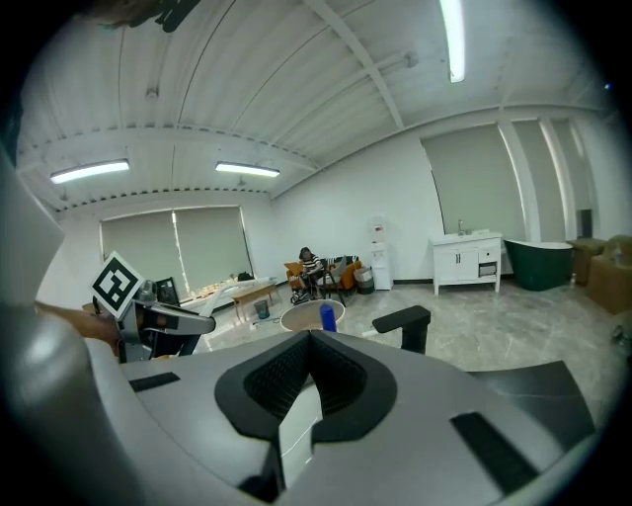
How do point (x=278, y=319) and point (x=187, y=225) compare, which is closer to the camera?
point (x=278, y=319)
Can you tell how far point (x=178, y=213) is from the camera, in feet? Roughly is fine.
8 ft
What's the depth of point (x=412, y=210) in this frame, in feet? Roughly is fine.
7 ft
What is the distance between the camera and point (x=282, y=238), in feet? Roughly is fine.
14 ft
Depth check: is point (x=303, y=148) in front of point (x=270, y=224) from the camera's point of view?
yes
